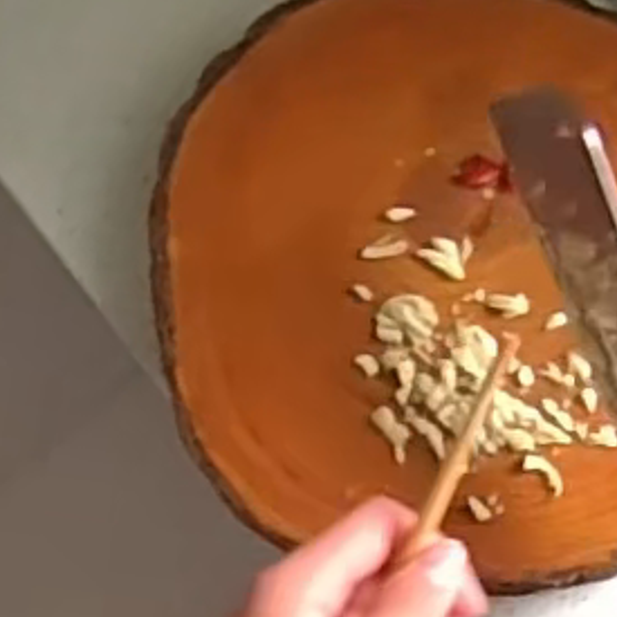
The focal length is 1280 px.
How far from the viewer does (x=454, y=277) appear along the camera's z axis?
594 millimetres

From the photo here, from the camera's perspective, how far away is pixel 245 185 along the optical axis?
61.3 cm

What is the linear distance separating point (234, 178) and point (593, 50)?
0.18m

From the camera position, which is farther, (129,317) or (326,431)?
(129,317)

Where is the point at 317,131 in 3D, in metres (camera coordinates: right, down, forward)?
(0.005, -0.085, 0.617)

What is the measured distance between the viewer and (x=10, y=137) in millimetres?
674

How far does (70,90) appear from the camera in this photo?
2.245ft

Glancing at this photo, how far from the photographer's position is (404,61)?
616mm

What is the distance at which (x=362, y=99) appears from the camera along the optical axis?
61.7cm

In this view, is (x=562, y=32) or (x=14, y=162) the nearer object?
(x=562, y=32)

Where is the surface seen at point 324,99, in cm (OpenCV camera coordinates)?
(0.8, -10.0, 62.0)

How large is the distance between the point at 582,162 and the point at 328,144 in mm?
183

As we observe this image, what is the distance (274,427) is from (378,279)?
0.274 feet

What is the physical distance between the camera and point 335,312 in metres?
0.59

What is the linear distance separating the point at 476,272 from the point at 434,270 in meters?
0.02

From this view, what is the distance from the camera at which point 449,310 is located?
0.59 metres

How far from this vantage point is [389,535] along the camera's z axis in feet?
1.40

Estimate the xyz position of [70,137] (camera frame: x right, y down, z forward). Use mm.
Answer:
(-123, -89, 677)

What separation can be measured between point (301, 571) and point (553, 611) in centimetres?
23.4

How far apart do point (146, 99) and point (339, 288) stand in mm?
168

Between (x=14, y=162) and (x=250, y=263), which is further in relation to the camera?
(x=14, y=162)
